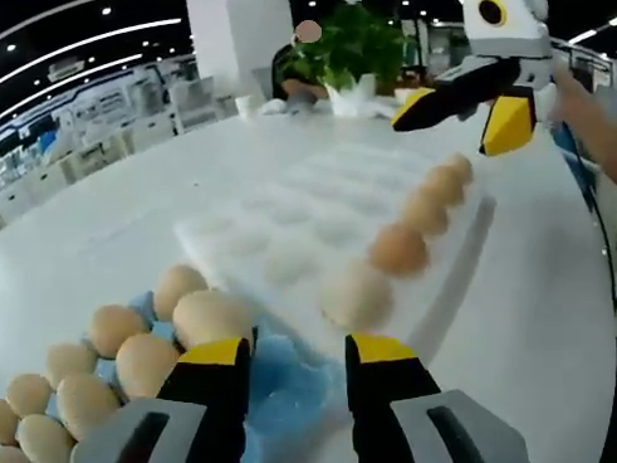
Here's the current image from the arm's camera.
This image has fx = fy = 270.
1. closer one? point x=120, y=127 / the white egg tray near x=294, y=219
The white egg tray near x=294, y=219
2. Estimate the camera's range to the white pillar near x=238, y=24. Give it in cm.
239.2 cm
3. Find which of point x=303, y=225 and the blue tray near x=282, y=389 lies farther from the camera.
Point x=303, y=225
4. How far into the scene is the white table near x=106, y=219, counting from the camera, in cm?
36.3 cm
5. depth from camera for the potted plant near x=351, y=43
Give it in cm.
53.0 cm
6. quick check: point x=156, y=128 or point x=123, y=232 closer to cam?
Point x=123, y=232
